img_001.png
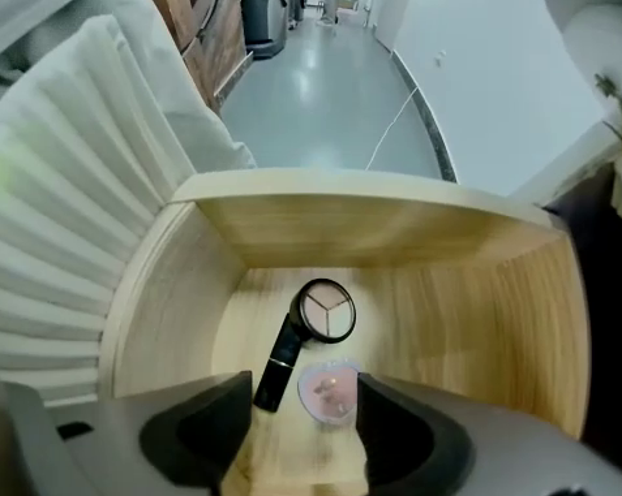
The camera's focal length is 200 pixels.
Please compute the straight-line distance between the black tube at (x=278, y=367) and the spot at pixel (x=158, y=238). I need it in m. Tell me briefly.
Straight line: 0.120 meters.
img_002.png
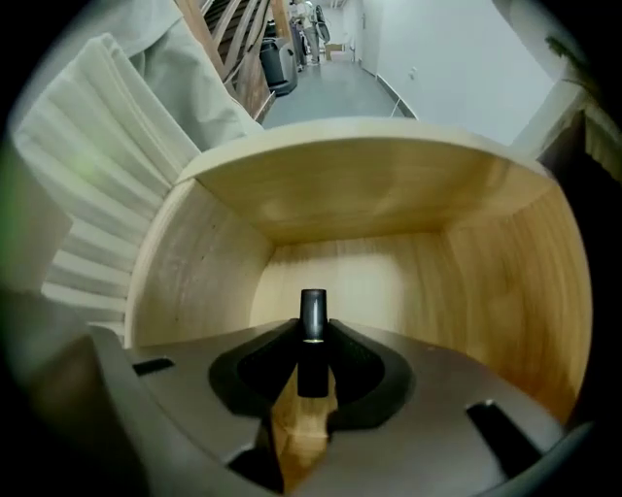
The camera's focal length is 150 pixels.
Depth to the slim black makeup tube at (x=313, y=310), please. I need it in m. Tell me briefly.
Somewhere near 0.104 meters.
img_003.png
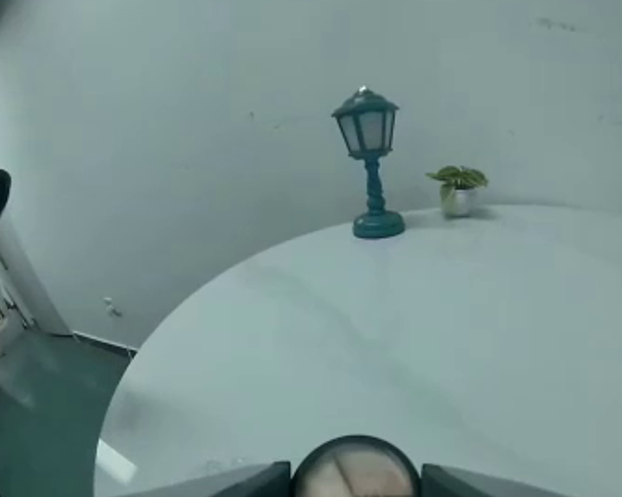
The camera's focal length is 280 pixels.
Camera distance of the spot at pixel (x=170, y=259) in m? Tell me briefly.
Roughly 1.004 meters from the viewpoint.
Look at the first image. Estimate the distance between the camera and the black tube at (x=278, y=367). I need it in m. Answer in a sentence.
Its depth is about 0.131 meters.
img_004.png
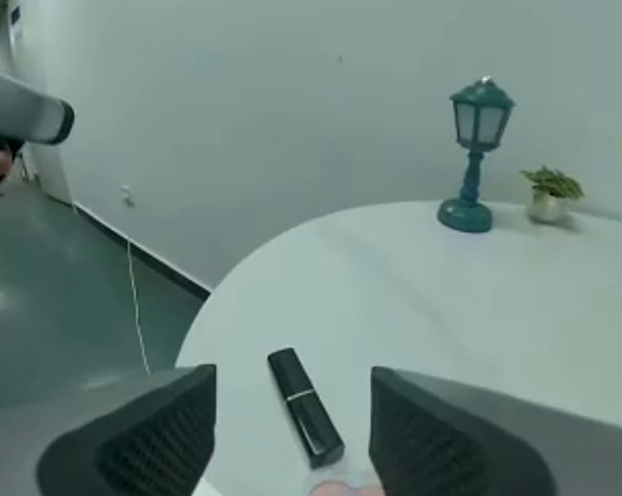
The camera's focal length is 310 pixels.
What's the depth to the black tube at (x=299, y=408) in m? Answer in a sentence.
It's 0.179 meters away.
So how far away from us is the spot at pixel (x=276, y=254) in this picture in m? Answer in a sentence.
The depth is 0.360 meters.
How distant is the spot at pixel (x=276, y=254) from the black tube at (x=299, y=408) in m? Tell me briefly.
About 0.205 meters apart.
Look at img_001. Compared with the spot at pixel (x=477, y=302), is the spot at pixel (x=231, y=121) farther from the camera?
Yes
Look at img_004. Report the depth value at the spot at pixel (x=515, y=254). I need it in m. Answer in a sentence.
The camera is 0.353 meters from the spot at pixel (x=515, y=254).
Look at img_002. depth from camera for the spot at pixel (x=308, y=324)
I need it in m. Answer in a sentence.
I'd estimate 0.101 meters.
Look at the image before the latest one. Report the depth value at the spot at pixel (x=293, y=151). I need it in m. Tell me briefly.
Approximately 0.647 meters.
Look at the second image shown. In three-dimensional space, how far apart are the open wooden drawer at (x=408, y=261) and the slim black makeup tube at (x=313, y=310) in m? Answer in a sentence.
I get 0.095 meters.
